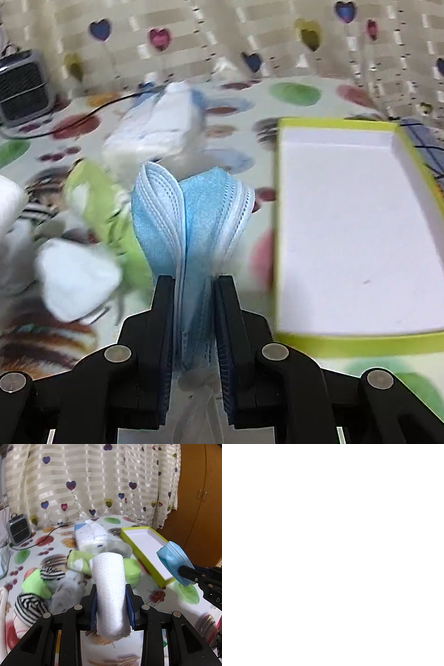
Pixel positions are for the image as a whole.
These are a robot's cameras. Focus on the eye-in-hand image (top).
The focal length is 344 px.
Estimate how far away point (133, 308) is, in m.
0.250
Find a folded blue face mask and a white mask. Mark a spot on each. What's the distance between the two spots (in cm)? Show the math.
Folded blue face mask: at (193, 217), depth: about 12.2 cm
White mask: at (76, 278), depth: about 21.4 cm
Gap across the image: about 8.9 cm
Depth gap = 21.4 - 12.2 = 9.2 cm
Total distance = sqrt(gap across the image^2 + depth gap^2) = sqrt(8.9^2 + 9.2^2) = 12.8 cm
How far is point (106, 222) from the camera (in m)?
0.277
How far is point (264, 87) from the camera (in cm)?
56.2
